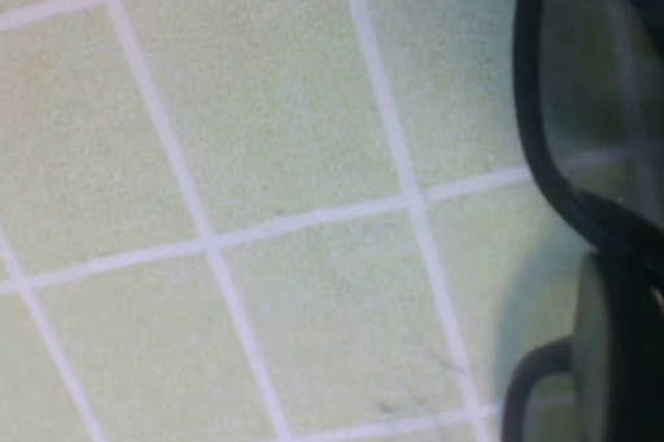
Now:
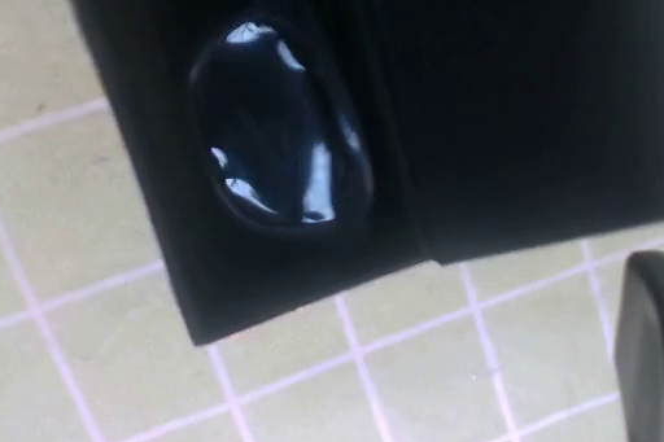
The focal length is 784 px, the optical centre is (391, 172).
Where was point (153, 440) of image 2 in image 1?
out of view
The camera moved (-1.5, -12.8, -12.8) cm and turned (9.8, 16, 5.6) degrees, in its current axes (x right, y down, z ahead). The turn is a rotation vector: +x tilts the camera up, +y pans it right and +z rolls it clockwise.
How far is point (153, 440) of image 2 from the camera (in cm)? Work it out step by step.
Match in image 1: out of view, so can't triangulate
Depth ≈ 24.0 cm
